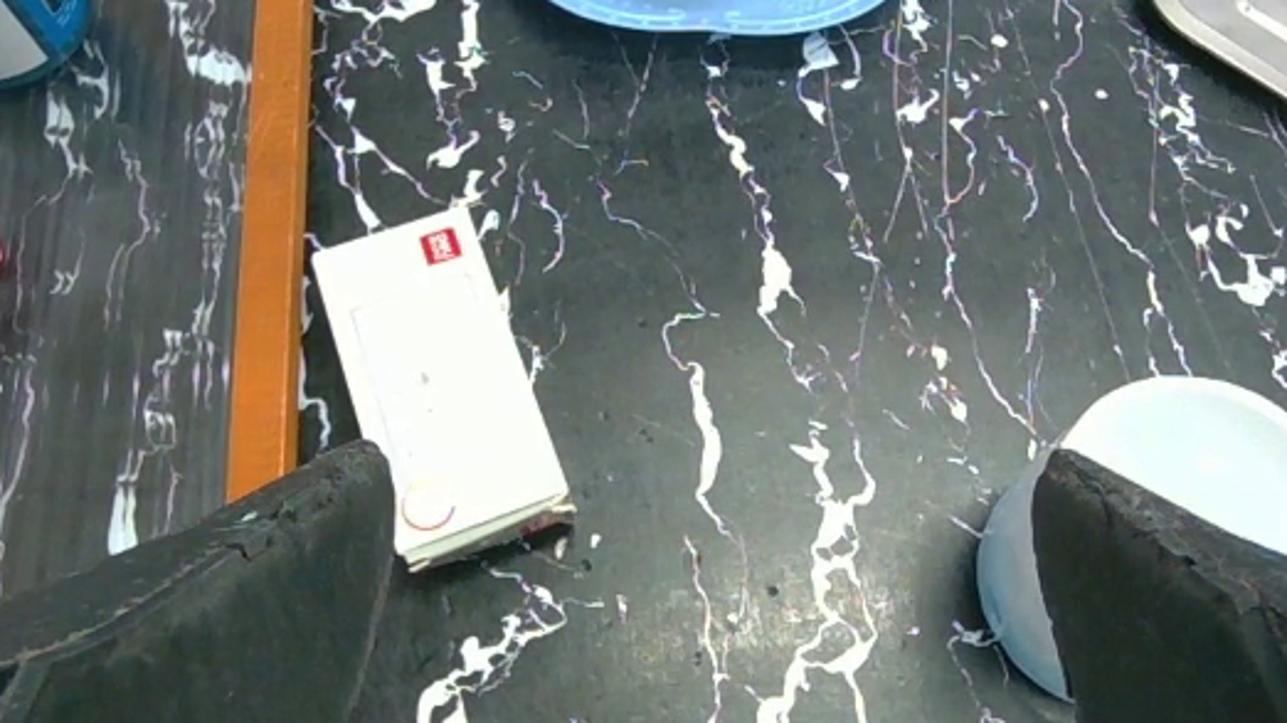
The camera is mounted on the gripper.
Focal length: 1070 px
Prompt: Does the small white box at x=422, y=339 have to move left or right to be centred horizontally in the picture?
Response: right

Prompt: Can you tell me if the small white box at x=422, y=339 is narrow enough for a gripper that opens to 13 centimeters? Write 1 for yes and 0 for no.
Response: 1

